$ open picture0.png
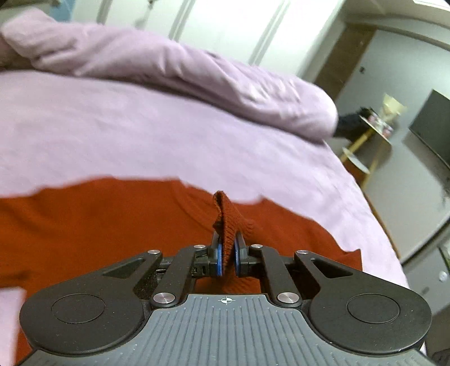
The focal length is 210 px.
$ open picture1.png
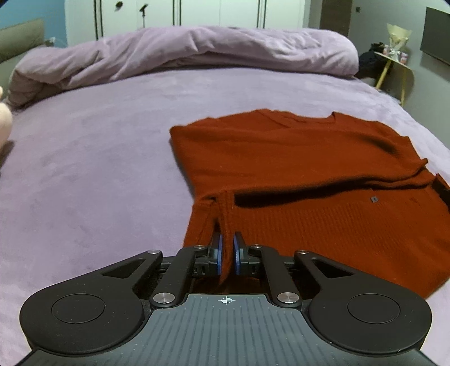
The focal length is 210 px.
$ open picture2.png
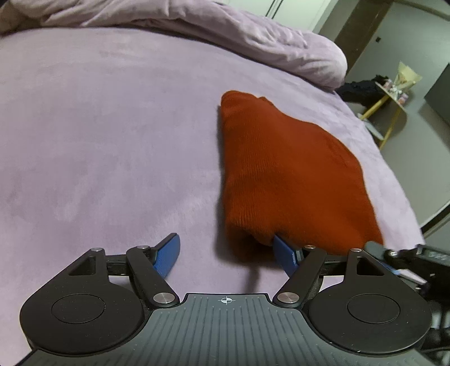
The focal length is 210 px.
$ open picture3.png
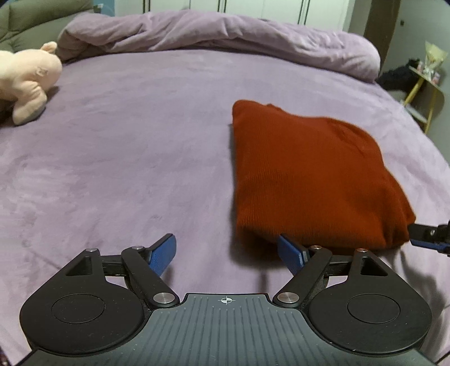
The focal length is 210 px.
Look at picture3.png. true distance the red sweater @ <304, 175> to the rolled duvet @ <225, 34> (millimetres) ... 788
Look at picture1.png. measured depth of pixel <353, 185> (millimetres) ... 223
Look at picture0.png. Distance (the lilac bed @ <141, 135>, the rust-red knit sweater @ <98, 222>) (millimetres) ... 234
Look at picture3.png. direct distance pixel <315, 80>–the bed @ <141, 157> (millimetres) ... 591
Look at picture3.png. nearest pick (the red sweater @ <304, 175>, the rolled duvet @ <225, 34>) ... red sweater
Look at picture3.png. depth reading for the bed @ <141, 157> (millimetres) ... 255
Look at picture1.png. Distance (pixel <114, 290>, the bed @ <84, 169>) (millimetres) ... 265
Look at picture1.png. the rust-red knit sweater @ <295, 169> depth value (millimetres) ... 226
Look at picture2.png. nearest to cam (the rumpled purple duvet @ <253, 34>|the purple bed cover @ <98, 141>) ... purple bed cover
